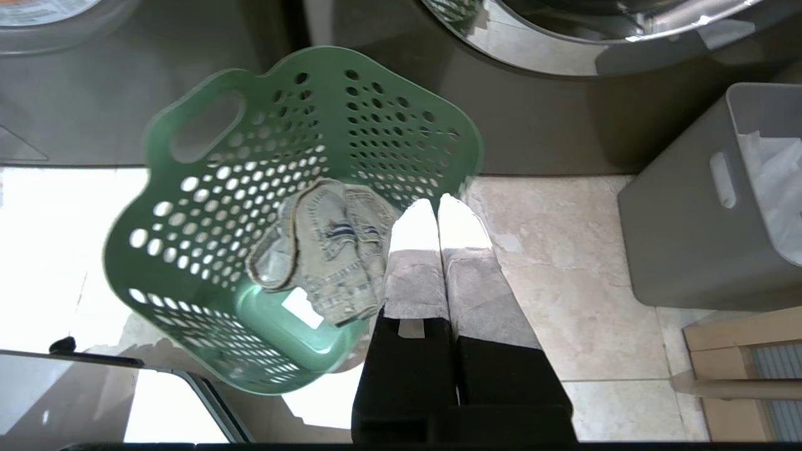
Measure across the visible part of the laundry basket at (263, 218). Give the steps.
Real span ≈ 37.8 cm
Edge pixels: (177, 341), (373, 62)
Span in the image = √((373 − 177)² + (341 − 62)²) = 341 px
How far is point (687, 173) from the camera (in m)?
0.59
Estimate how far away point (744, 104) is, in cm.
55.6
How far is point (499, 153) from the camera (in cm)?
71.0
